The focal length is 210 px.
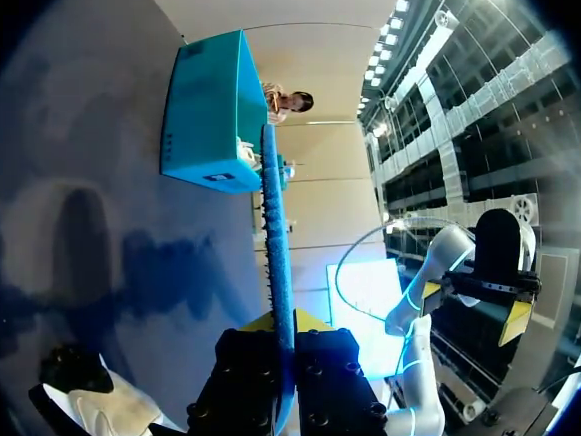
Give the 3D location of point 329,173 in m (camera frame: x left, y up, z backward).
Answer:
(-0.463, 0.532, -2.455)

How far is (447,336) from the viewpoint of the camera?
3.706m

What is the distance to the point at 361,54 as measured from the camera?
1.630m

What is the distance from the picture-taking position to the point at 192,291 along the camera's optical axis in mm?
377

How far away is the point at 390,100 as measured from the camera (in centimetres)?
518.4

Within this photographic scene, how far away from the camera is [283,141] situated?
259.3 cm

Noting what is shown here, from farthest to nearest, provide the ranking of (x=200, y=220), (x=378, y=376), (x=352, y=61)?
1. (x=352, y=61)
2. (x=378, y=376)
3. (x=200, y=220)

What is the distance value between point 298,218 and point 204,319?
1955 mm

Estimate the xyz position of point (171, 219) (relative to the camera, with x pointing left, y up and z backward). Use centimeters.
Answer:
(20.9, -0.1, -33.1)

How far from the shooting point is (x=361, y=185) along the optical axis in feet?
7.801

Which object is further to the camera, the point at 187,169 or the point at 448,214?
the point at 448,214

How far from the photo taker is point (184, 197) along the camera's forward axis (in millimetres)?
381

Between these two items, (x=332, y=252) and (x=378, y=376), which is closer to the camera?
(x=378, y=376)

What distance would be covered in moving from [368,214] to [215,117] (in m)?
2.229

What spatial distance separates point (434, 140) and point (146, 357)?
5.633 meters

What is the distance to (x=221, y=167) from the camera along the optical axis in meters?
0.326

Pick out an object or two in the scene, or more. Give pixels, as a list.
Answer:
- insole [275, 214]

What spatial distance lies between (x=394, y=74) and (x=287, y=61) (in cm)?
464.2
